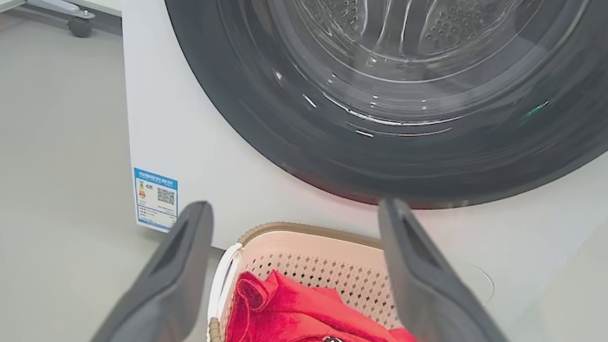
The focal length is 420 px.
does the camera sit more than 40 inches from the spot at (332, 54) No.
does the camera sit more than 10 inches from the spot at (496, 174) Yes.
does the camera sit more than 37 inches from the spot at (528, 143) No.
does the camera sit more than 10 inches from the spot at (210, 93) Yes.
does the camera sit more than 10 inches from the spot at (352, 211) Yes.
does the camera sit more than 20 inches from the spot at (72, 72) Yes.
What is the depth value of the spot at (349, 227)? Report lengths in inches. 21.5 inches.
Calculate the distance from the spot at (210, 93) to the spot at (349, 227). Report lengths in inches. 9.6 inches.
